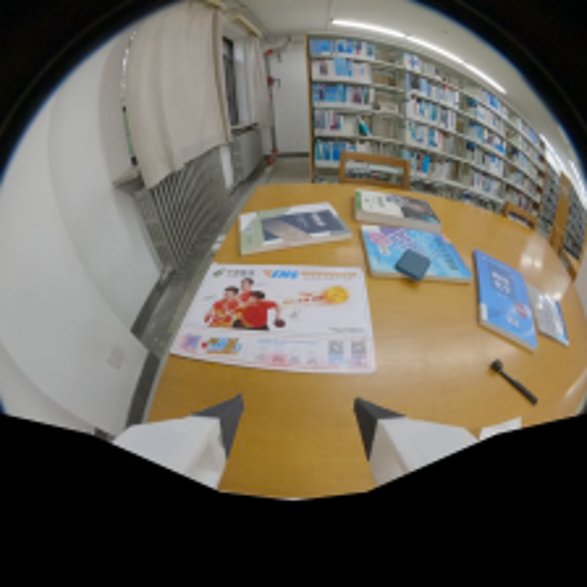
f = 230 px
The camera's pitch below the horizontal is 46 degrees.
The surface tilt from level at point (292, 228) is 1 degree.
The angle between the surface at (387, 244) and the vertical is 89 degrees.
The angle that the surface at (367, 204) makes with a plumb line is 90 degrees.
